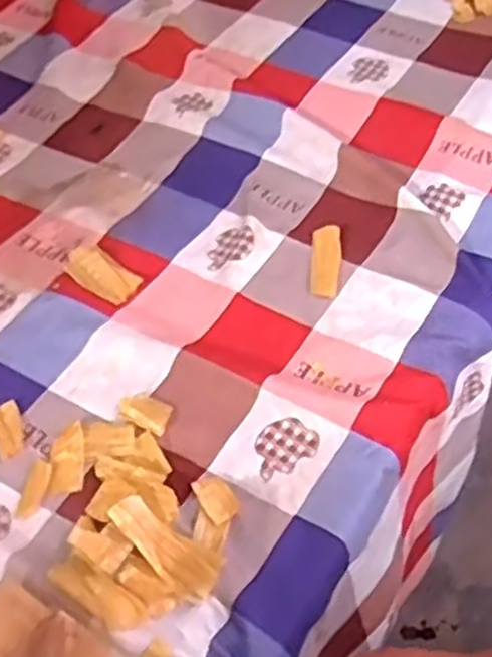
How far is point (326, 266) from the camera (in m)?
0.658
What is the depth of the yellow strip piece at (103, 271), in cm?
66.8
